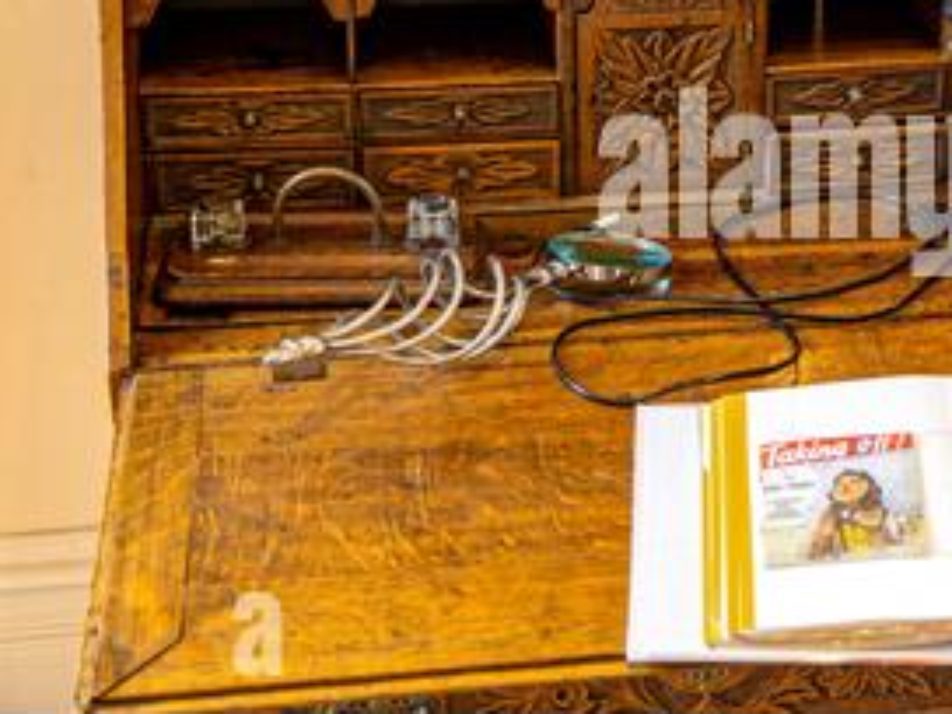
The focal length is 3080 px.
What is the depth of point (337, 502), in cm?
209.5
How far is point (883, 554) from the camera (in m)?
2.018
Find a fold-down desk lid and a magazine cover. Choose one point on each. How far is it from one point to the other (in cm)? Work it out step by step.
Fold-down desk lid: at (544, 502), depth ≈ 210.1 cm
Magazine cover: at (841, 498), depth ≈ 206.2 cm
Difference across the image ≈ 20.2 cm
Depth difference = 210.1 - 206.2 = 3.9 cm
Straight-line distance = √(difference across the image² + depth difference²) = √(20.2² + 3.9²) = 20.6 cm
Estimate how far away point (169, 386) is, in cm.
222.5
